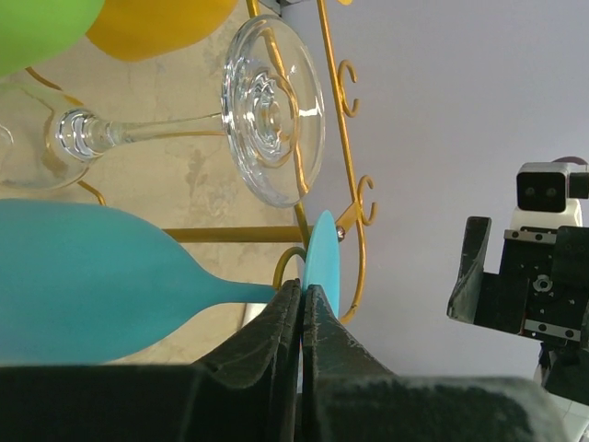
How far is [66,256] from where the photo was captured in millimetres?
171

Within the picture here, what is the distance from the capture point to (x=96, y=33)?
26.4cm

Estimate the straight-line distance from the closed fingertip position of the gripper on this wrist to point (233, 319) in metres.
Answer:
0.556

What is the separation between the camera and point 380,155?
0.809 metres

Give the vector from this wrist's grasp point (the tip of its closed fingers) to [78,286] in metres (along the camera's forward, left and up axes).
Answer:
(0.019, 0.091, -0.001)

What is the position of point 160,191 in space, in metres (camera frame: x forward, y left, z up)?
(0.545, 0.178, 0.039)

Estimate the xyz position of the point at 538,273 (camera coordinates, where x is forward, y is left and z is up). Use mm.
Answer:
(329, -215, -47)

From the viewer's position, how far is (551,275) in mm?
318

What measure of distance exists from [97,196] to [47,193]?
0.052 metres

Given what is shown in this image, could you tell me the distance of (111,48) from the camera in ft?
0.898

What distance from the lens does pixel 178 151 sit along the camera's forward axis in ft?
1.881

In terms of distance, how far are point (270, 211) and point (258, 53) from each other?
0.648 meters

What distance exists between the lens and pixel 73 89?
44.2cm

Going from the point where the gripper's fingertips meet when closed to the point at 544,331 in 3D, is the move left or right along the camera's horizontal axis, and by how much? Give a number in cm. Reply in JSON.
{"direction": "right", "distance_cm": 20.8}

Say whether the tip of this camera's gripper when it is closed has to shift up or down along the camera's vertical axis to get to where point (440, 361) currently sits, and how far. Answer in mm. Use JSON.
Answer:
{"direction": "down", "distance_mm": 265}

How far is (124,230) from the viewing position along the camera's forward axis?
185 millimetres

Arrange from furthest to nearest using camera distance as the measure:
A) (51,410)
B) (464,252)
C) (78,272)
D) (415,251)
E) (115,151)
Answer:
(415,251), (115,151), (464,252), (78,272), (51,410)

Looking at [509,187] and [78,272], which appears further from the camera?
[509,187]

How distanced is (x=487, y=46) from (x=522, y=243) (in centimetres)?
51.2

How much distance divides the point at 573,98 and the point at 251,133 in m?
0.729

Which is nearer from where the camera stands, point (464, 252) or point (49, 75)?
point (464, 252)

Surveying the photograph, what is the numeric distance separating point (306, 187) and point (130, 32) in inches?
7.11

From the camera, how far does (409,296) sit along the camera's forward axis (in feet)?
2.653

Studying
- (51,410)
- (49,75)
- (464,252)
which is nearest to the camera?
(51,410)

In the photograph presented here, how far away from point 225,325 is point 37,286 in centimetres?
51.0

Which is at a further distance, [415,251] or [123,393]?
[415,251]

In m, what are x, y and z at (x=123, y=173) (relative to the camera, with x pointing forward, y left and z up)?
(0.494, 0.205, 0.057)
